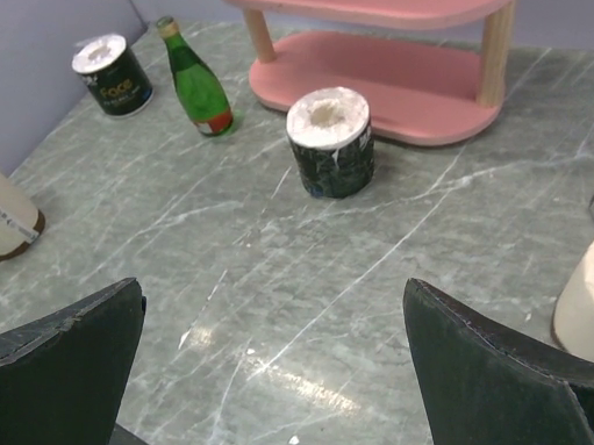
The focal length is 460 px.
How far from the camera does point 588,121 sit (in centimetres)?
58.0

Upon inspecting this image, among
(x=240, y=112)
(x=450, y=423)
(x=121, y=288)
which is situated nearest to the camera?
(x=450, y=423)

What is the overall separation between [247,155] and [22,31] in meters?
0.488

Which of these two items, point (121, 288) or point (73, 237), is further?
point (73, 237)

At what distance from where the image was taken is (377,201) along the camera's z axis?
58.5 centimetres

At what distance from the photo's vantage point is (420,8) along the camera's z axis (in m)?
0.468

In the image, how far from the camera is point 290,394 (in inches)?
18.48

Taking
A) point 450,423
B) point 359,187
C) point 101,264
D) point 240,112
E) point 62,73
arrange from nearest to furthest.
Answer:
point 450,423
point 359,187
point 101,264
point 240,112
point 62,73

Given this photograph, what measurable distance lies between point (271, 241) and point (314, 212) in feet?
0.222

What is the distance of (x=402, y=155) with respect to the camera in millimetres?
619

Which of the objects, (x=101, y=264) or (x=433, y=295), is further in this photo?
(x=101, y=264)

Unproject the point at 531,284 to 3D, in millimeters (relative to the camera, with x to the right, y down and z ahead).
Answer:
(245, 64, 477)

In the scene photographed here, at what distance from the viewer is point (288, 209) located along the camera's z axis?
0.610 meters

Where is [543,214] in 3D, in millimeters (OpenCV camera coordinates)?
(279, -9, 520)

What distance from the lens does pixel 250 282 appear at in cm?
55.9

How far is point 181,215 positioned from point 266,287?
0.186m

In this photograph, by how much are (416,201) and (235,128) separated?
320 mm

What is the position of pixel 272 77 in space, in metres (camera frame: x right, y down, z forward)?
(-0.039, -0.233, 0.737)

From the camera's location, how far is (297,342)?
50.0 cm

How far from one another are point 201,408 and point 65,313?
0.419 meters

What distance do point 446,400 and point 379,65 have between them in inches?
25.70

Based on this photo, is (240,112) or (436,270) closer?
(436,270)

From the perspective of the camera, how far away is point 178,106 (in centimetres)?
80.0
